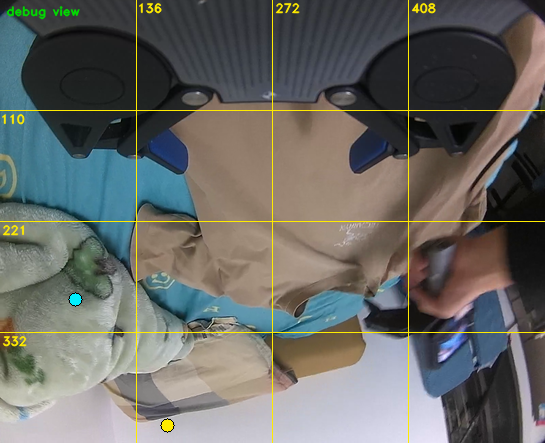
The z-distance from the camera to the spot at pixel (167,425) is 29.9 inches.
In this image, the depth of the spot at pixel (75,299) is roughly 8.5 inches.
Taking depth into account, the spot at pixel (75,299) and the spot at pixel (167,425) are 36.3 inches apart.
